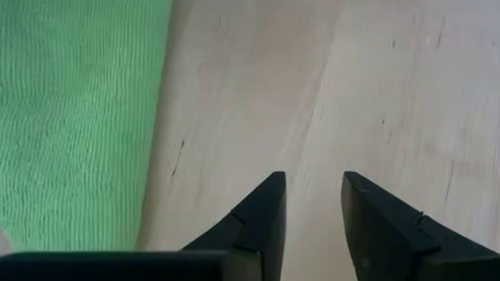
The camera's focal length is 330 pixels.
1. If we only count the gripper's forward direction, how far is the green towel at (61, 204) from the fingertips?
0.052 metres.
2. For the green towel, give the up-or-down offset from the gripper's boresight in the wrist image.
0.038 metres down.
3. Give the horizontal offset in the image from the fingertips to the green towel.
0.125 metres to the left.
